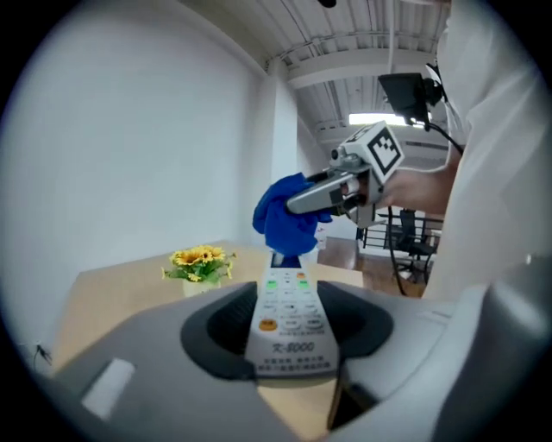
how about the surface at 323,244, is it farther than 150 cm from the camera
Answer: Yes
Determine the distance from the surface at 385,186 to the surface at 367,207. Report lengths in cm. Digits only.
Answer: 4.4
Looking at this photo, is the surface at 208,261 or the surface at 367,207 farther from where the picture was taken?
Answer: surface at 208,261
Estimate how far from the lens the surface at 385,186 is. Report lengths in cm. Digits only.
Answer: 16.3
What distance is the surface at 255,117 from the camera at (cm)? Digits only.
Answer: 105.9
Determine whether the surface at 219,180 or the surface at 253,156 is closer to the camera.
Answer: surface at 219,180
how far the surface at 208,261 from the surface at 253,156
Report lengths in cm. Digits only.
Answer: 103.1
